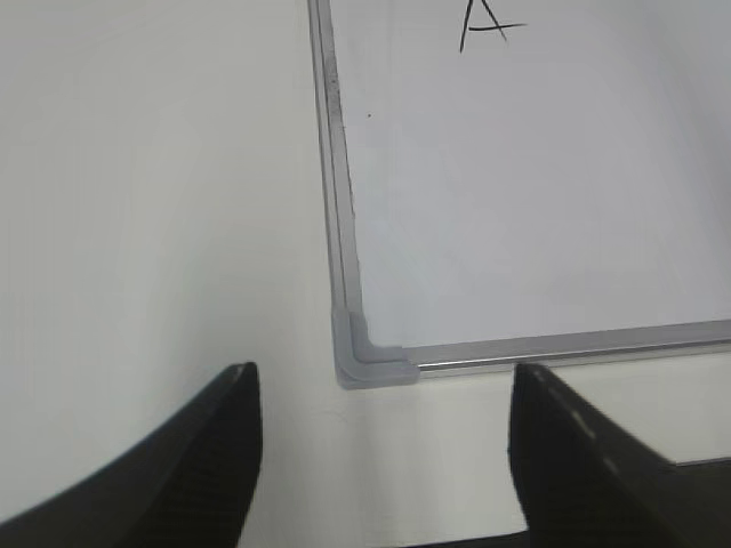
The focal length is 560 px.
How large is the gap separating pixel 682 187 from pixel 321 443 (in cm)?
30.6

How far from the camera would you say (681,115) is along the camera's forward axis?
43.8cm

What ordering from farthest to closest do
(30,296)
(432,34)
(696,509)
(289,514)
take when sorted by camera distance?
1. (432,34)
2. (30,296)
3. (289,514)
4. (696,509)

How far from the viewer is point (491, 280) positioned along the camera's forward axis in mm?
364

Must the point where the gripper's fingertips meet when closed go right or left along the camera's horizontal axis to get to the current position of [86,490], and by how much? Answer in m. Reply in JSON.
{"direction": "left", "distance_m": 0.039}

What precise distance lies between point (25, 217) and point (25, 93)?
118 mm

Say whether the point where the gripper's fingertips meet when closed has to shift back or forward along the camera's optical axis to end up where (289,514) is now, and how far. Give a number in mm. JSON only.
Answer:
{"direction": "forward", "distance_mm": 177}

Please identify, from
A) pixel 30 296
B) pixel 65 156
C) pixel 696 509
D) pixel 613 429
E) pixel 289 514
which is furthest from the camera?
pixel 65 156

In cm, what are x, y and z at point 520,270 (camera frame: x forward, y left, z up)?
(36.9, -10.1, -1.0)

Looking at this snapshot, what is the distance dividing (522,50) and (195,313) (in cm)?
33.5

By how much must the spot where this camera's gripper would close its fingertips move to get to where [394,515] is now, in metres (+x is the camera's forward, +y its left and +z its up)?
(0.178, -0.013, -0.105)

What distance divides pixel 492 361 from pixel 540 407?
0.802 feet

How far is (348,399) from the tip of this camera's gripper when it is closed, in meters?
0.21

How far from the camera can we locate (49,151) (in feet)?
1.34

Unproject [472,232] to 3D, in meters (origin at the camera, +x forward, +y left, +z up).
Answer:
(0.382, -0.073, 0.016)

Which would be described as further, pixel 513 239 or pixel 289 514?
pixel 513 239

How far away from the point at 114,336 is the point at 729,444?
363mm

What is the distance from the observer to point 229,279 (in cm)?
36.4

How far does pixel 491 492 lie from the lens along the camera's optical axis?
305mm

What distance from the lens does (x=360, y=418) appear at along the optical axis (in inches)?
12.68

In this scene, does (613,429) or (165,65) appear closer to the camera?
(613,429)

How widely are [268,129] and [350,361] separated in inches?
7.66

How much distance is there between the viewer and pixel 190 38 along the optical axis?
0.47 meters

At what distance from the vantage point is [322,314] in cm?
35.3

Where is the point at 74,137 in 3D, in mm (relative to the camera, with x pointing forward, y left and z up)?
(417, 214, 87)

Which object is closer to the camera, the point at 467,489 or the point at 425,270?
the point at 467,489

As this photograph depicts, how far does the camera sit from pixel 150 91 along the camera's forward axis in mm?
441
